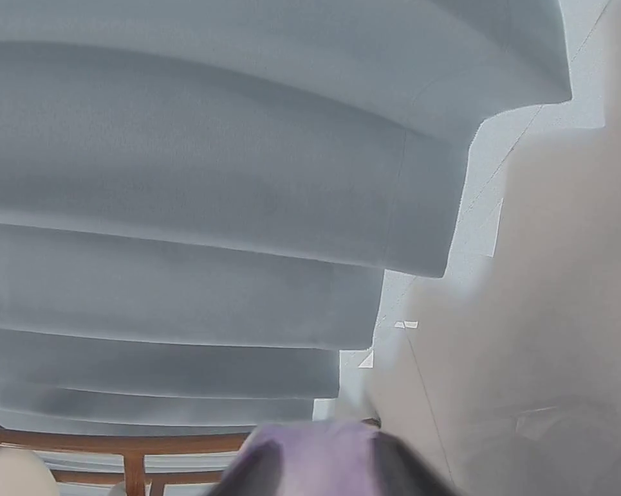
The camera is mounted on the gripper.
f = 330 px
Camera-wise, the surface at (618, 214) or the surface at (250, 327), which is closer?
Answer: the surface at (618, 214)
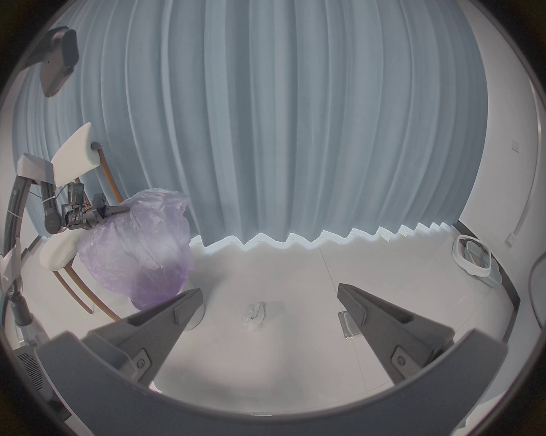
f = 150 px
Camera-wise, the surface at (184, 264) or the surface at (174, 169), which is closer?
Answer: the surface at (184, 264)
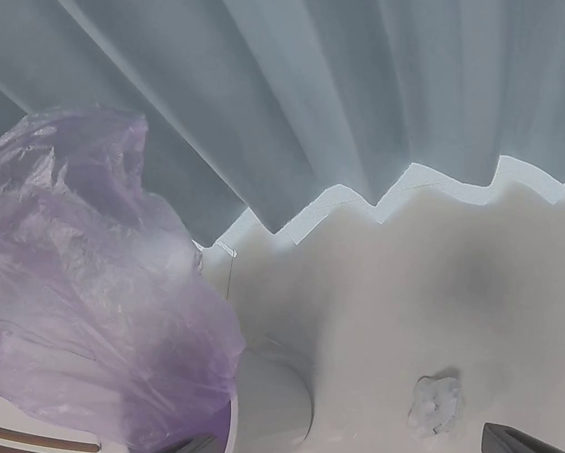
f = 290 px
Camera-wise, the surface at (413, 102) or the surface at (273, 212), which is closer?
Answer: the surface at (413, 102)
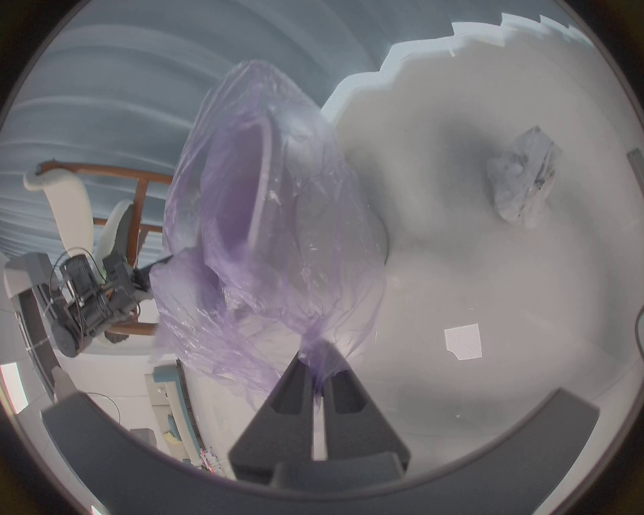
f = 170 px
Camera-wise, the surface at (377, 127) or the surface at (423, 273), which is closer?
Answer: the surface at (423, 273)
